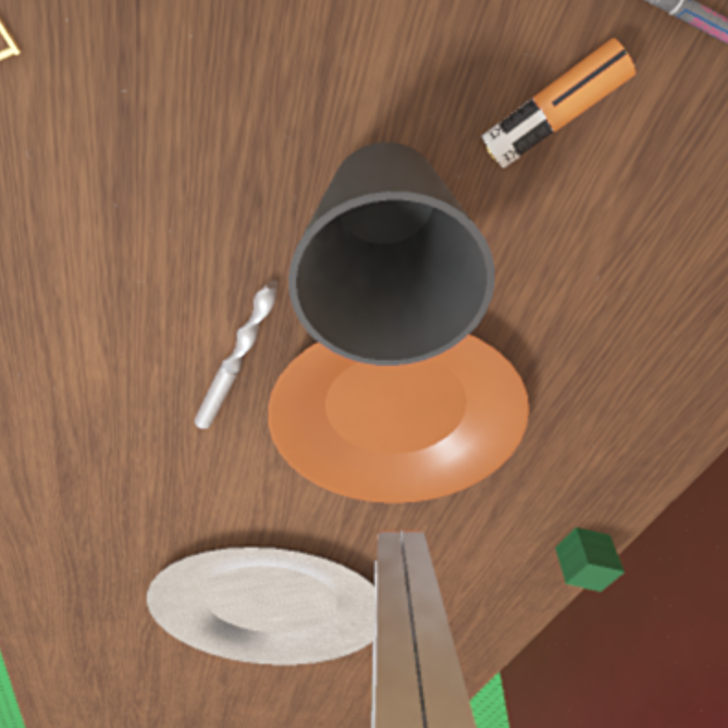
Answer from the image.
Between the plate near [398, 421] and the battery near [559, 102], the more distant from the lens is the plate.
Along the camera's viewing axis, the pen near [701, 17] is 22.7 cm out.
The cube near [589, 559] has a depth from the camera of 45.8 cm.
